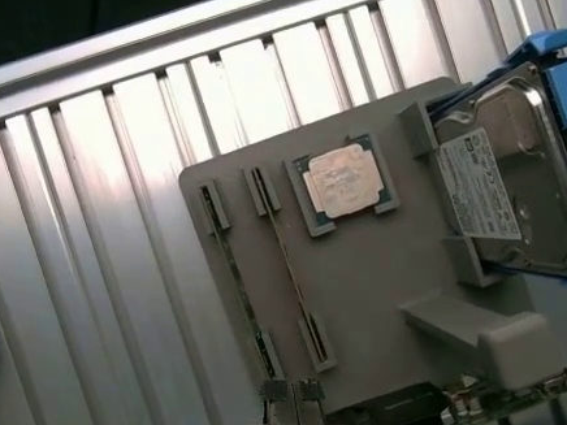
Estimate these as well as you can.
The distance between the lens and the spot at pixel (189, 374) is 0.355m.
The vector from the spot at pixel (425, 122) to the spot at pixel (66, 372) has a length of 0.297m.
Looking through the camera, the spot at pixel (167, 222) is about 0.360m away.
In terms of distance to the camera, between the spot at pixel (48, 26) and the spot at pixel (151, 413) the larger belongs to the spot at pixel (48, 26).
The distance between the camera and the spot at pixel (425, 122) comes out to 0.329m.
